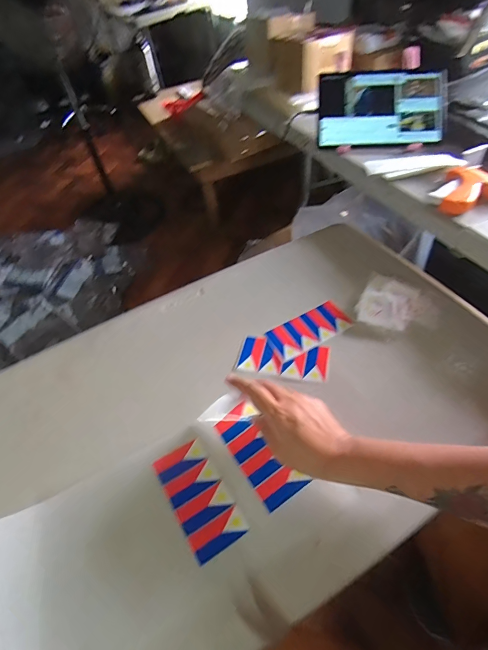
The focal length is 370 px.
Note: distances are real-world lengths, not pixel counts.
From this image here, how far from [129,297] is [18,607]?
1.268 metres

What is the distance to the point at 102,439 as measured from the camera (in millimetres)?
472

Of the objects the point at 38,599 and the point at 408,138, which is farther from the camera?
the point at 408,138

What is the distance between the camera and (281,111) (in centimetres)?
89.2

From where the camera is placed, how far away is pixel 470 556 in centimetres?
46.8

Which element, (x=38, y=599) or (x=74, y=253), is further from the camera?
(x=74, y=253)

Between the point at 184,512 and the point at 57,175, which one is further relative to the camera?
the point at 57,175

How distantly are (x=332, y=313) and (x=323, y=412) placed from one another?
205 millimetres

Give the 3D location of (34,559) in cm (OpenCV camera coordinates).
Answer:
(-21.1, 23.5, 36.8)

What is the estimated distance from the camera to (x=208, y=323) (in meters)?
0.582

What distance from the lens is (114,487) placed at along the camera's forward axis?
0.439m

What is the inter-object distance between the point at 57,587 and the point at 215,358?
312mm

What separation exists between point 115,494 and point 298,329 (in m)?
0.329

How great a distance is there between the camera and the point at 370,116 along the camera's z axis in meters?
0.728

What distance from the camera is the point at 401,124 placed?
722 mm

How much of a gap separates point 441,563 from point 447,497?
23.0 centimetres

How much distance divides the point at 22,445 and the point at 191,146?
1.416 meters

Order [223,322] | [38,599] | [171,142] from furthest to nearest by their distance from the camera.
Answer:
[171,142] → [223,322] → [38,599]

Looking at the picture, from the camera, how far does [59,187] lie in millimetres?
2263

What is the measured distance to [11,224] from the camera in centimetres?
217.7

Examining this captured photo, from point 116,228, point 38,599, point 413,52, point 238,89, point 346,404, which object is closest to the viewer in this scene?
point 38,599

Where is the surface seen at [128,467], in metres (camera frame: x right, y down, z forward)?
(-0.144, 0.178, 0.456)

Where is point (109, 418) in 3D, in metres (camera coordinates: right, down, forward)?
(-0.180, 0.126, 0.491)
